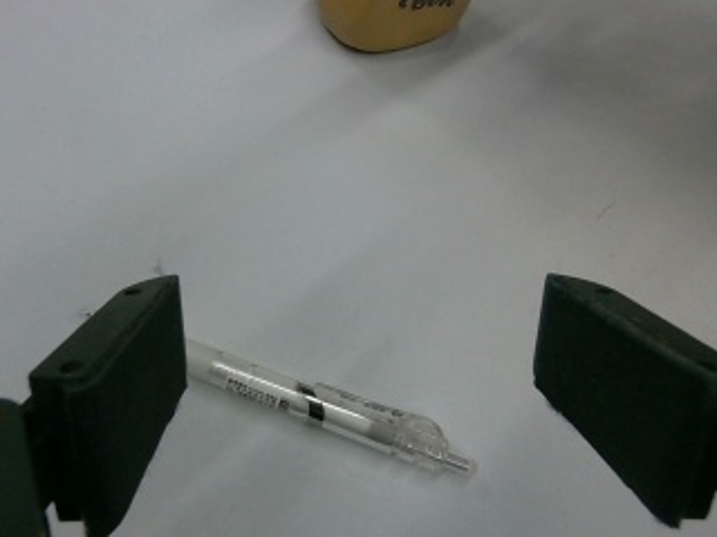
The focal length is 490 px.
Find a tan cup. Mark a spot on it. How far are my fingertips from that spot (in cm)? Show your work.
Where the fingertips would meet: pixel (366, 296), depth ≈ 11.2 cm
Tan cup: pixel (373, 25), depth ≈ 23.3 cm
Ahead = object depth - fingertip depth = 23.3 - 11.2 = 12.1 cm
Right of the fingertips ≈ 1.5 cm
Down from the fingertips ≈ -12.3 cm
Distance = sqrt(ahead^2 + right^2 + down^2) = sqrt(12.1^2 + 1.5^2 + (-12.3)^2) = 17.3 cm
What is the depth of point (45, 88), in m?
0.228
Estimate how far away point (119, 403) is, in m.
0.070
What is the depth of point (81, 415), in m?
0.064
